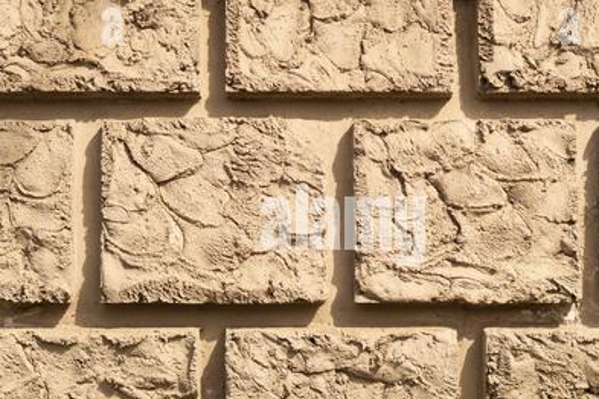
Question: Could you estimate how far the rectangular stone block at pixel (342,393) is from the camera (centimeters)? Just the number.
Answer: 255

